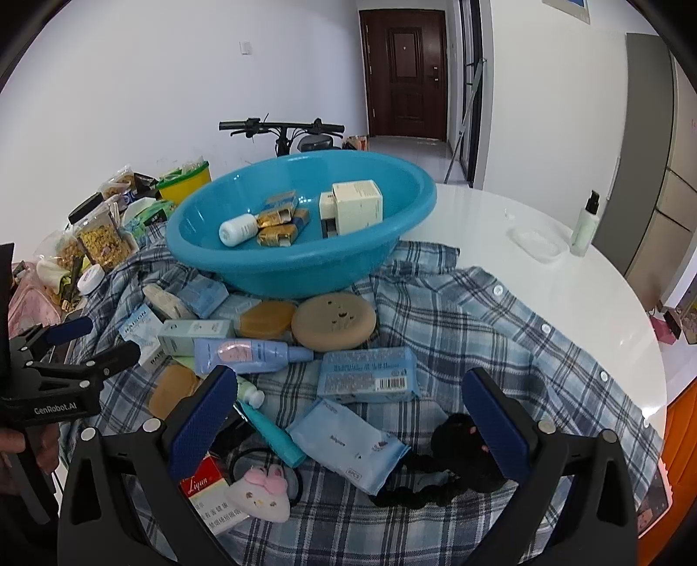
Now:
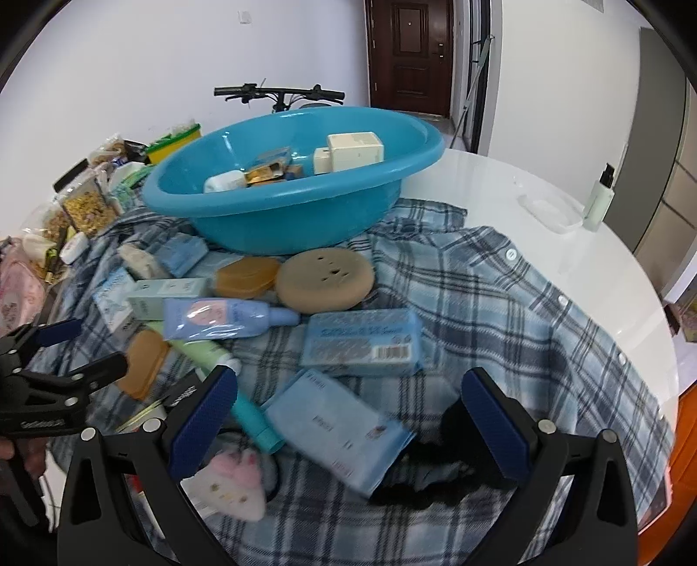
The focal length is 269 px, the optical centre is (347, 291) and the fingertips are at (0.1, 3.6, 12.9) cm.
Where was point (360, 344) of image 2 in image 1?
[366, 377]
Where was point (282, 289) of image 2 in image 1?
[298, 331]
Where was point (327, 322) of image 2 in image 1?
[338, 360]
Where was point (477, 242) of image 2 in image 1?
[466, 282]
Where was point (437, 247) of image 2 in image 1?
[431, 288]
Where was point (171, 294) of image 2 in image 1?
[200, 334]
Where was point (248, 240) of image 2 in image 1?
[264, 286]
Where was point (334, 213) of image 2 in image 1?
[341, 264]
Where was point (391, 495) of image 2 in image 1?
[393, 496]
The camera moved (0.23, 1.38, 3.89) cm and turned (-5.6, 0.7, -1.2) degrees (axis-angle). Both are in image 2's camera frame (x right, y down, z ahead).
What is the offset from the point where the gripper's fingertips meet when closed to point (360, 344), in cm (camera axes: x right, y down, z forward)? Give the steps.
Same point in image 1: (366, 377)
Lens distortion: small
Corrected for the turn = (366, 377) rotated by (5.6, -0.7, 1.2) degrees = (361, 349)
Parallax in y = 349 - 344 = 5 px, too small to triangulate
Estimated depth ≈ 16.8 cm
Right of the camera = (x - centre x) × depth / focal length = (360 - 347) × 16.8 / 269 = 0.8 cm
Down from the camera = (y - centre y) × depth / focal length = (344 - 291) × 16.8 / 269 = 3.3 cm
From the fingertips = (right, down, depth) - fingertips = (0.8, 3.3, 16.8) - (0.1, 3.6, 12.9) = (0.7, -0.3, 3.9) cm
Between the fingers? no
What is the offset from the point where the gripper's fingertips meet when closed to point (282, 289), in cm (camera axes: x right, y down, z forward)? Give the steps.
Same point in image 1: (298, 331)
Lens distortion: too large to triangulate
Estimated depth ≈ 20.8 cm
Right of the camera = (x - centre x) × depth / focal length = (282 - 347) × 20.8 / 269 = -5.0 cm
Down from the camera = (y - centre y) × depth / focal length = (289 - 291) × 20.8 / 269 = -0.2 cm
From the fingertips = (right, down, depth) - fingertips = (-5.0, -0.2, 20.8) - (0.1, 3.6, 12.9) = (-5.1, -3.8, 7.9) cm
Between the fingers? no
